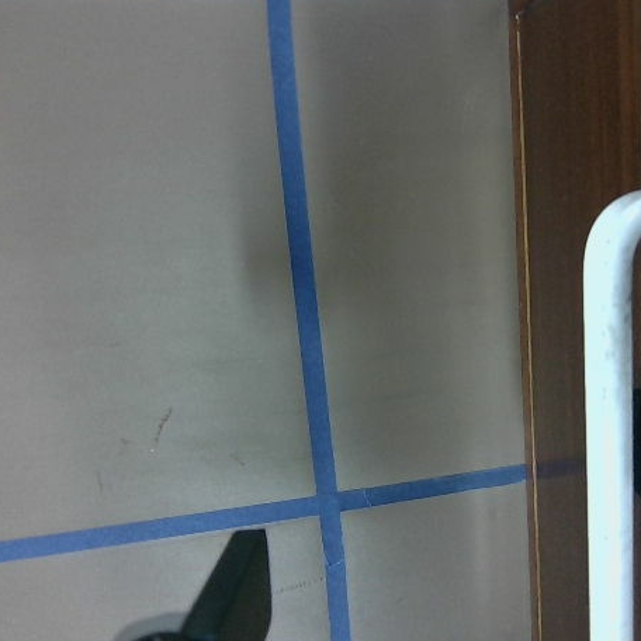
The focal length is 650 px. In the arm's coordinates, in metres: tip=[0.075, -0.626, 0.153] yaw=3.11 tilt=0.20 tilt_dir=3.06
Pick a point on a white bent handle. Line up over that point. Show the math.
White bent handle: at (614, 234)
Where the gripper would land: (374, 388)
Gap right in the image ≈ 0.039 m
Gap up in the image ≈ 0.074 m
Image right, in the arm's axes = (cos(yaw), sin(yaw)) = (cos(3.11), sin(3.11)) = (-1.000, 0.032)
Image up, in the arm's axes = (-sin(yaw), cos(yaw)) = (-0.032, -1.000)
Move = gap right × image right + gap up × image up = 0.039 × (-1.000, 0.032) + 0.074 × (-0.032, -1.000) = (-0.041, -0.073) m
Target = tip + move = (0.075, -0.626) + (-0.041, -0.073) = (0.034, -0.699) m
Length of the move = √((-0.041)² + (-0.073)²) = 0.084 m
Lined up already (within 0.02 m)? 0.084 ≥ 0.02, so no
